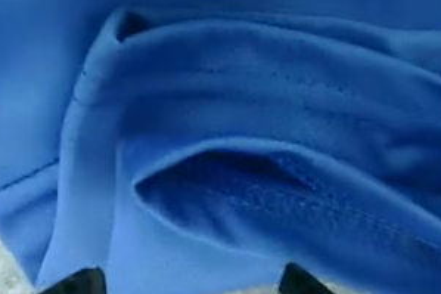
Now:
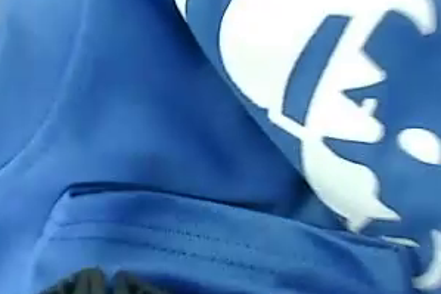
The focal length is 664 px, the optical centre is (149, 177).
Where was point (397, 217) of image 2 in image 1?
out of view
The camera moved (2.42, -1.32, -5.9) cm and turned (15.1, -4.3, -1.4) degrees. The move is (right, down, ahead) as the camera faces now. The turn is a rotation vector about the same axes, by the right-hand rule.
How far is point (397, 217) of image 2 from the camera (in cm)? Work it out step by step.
Match in image 1: out of view, so can't triangulate
Estimated depth ≈ 18.2 cm
